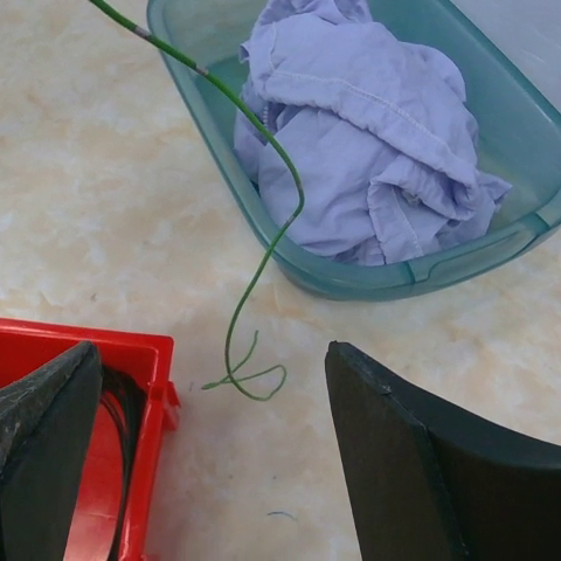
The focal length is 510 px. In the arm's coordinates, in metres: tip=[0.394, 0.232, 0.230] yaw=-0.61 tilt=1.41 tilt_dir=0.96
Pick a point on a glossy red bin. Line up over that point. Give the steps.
Glossy red bin: pixel (13, 345)
Going straight down, the gripper lands at: (215, 481)
Offset right in the image ≈ -0.123 m
Offset up in the image ≈ 0.066 m
Image right, in the arm's axes = (cos(yaw), sin(yaw)) = (cos(-0.61), sin(-0.61)) = (0.820, -0.573)
Image up, in the arm's axes = (-sin(yaw), cos(yaw)) = (0.573, 0.820)
Move = offset right × image right + offset up × image up = -0.123 × (0.820, -0.573) + 0.066 × (0.573, 0.820) = (-0.063, 0.125) m
Goal = tip + move = (0.394, 0.232) + (-0.063, 0.125) = (0.331, 0.357) m
Length of the move = √((-0.063)² + 0.125²) = 0.140 m
Lined up already (within 0.02 m)? 0.140 ≥ 0.02, so no
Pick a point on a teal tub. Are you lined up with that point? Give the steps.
Teal tub: pixel (530, 146)
Going straight down, the gripper lands at: (215, 481)
Offset right in the image ≈ 0.239 m
Offset up in the image ≈ 0.231 m
Image right, in the arm's axes = (cos(yaw), sin(yaw)) = (cos(-0.61), sin(-0.61)) = (0.820, -0.573)
Image up, in the arm's axes = (-sin(yaw), cos(yaw)) = (0.573, 0.820)
Move = offset right × image right + offset up × image up = 0.239 × (0.820, -0.573) + 0.231 × (0.573, 0.820) = (0.328, 0.052) m
Goal = tip + move = (0.394, 0.232) + (0.328, 0.052) = (0.722, 0.284) m
Length of the move = √(0.328² + 0.052²) = 0.332 m
Lined up (within 0.02 m)? 0.332 ≥ 0.02, so no
